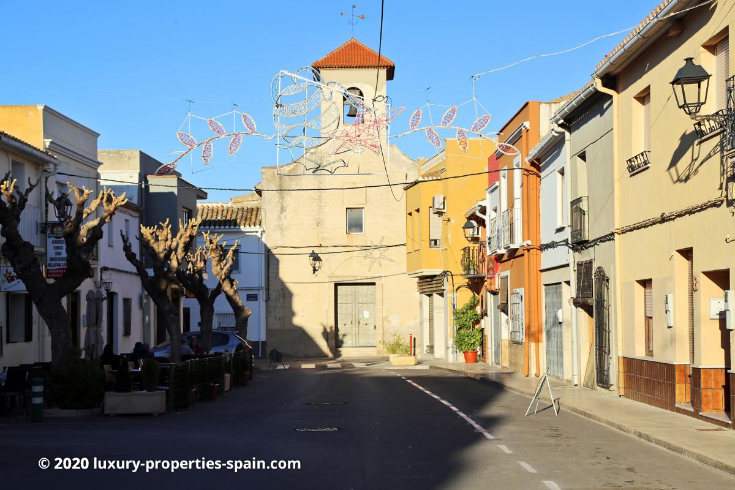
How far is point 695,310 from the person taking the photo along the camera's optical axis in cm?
1509

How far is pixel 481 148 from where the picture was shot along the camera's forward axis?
3359 centimetres

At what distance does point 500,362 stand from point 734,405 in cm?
1883

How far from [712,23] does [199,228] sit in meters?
35.1

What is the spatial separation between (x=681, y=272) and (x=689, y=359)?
5.07ft

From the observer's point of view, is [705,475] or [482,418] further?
[482,418]

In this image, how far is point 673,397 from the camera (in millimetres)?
15906

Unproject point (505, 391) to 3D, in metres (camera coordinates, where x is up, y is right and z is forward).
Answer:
(-3.78, 3.58, 22.97)

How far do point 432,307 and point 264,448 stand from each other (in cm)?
3001

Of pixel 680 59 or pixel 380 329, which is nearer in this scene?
pixel 680 59

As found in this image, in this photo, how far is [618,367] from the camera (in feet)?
63.1

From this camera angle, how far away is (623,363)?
19.0 metres

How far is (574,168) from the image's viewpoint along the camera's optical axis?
22.6 m

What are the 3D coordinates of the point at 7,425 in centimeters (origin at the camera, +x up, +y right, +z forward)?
(-321, -638, 1573)

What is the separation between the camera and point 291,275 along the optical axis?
4488cm

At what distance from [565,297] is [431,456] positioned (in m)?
13.6

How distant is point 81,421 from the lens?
16.3m

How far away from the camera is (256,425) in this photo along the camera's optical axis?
15.1 metres

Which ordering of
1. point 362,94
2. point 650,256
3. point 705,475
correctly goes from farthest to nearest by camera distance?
1. point 362,94
2. point 650,256
3. point 705,475

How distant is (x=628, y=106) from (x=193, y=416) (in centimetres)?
1074

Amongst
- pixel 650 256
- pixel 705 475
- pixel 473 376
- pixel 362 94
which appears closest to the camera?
pixel 705 475

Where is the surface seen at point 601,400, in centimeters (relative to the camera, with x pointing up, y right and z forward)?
(-321, 482, 1825)

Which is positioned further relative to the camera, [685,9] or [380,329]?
[380,329]
